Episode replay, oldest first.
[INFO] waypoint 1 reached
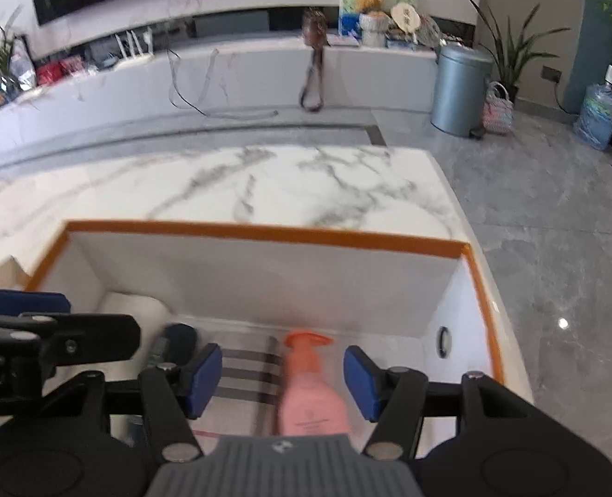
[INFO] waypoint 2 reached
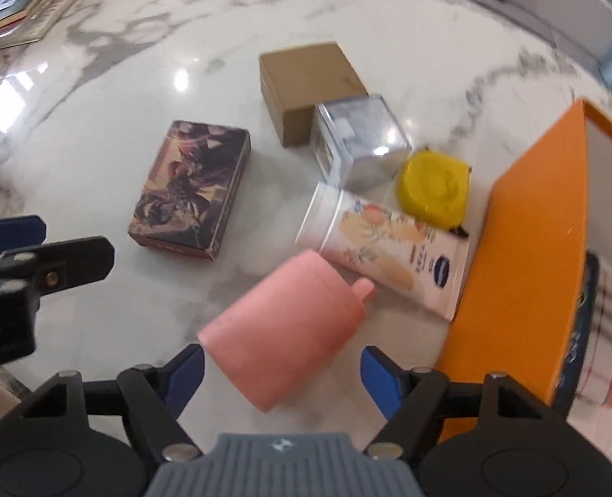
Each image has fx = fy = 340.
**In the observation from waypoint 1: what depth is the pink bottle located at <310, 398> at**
approx. 8.2 inches

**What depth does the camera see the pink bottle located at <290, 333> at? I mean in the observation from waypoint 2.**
approx. 5.2 inches

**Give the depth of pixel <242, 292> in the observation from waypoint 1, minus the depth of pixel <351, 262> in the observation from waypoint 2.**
2.3 inches

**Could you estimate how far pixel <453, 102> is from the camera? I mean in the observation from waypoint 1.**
approx. 53.2 inches

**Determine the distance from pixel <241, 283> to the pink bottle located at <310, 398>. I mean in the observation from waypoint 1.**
approx. 3.7 inches

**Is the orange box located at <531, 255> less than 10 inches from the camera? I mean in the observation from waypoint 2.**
yes

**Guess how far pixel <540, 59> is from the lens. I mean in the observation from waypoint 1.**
approx. 60.0 inches

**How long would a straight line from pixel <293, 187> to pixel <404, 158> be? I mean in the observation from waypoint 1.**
approx. 7.1 inches

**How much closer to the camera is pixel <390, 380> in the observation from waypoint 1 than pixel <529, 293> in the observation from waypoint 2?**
1.8 inches

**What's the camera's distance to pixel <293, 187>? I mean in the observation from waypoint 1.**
approx. 17.3 inches

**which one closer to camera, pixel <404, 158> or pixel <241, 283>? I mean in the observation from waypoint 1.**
pixel <241, 283>

